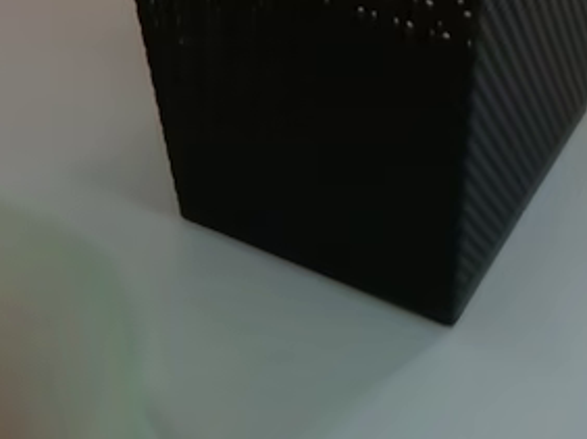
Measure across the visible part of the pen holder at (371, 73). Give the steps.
Real size ~ 9.9 cm
Edge pixels: (157, 102), (585, 102)
Apparent size = 585 - 157 = 428 px
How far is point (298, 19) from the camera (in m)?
0.22
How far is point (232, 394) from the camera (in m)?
0.28
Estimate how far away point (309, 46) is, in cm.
22.8
